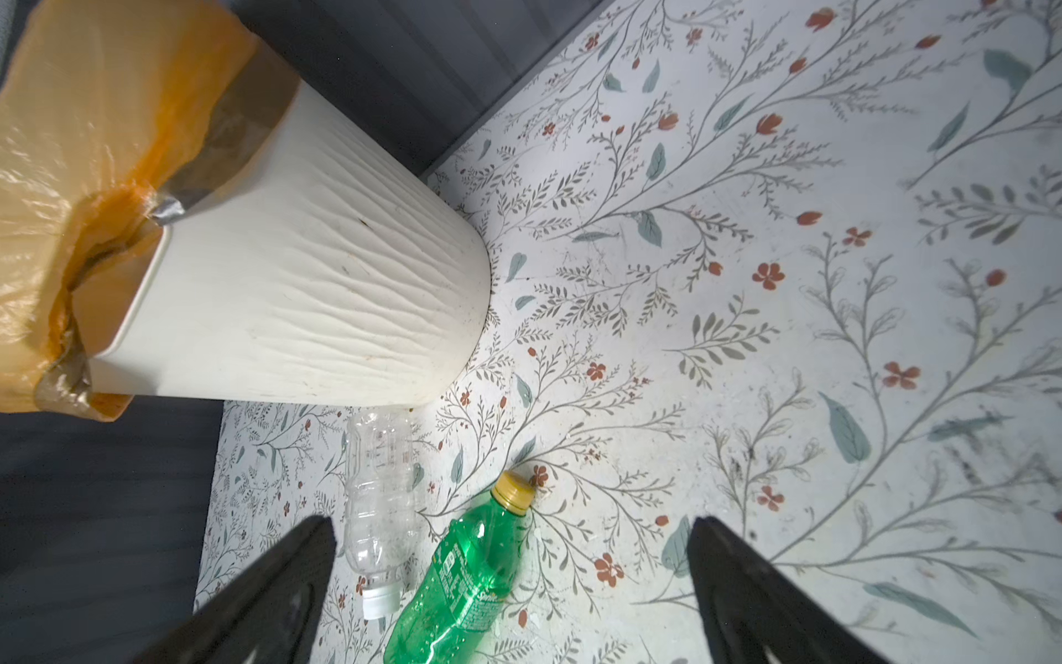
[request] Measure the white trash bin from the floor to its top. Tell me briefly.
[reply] Its top is 24 centimeters up.
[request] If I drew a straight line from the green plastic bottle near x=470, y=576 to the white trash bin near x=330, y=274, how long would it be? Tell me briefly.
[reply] Close to 22 centimeters.
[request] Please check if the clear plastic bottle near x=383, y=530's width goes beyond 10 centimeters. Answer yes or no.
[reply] No.
